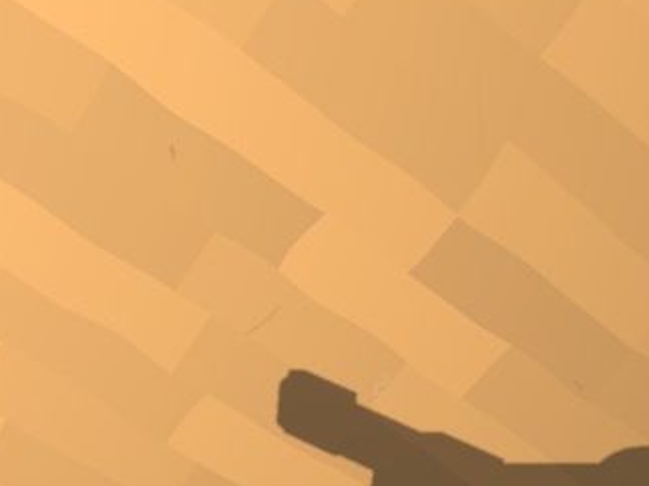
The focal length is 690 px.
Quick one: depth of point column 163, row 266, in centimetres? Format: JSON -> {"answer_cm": 21.8}
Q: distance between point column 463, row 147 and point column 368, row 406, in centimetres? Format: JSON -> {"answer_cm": 9.0}
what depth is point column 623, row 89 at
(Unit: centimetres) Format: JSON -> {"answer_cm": 22.7}
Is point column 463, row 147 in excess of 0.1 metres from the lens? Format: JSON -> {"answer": true}
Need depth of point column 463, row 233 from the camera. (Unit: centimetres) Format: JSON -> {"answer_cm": 23.0}
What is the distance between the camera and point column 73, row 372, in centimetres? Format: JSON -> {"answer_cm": 22.1}
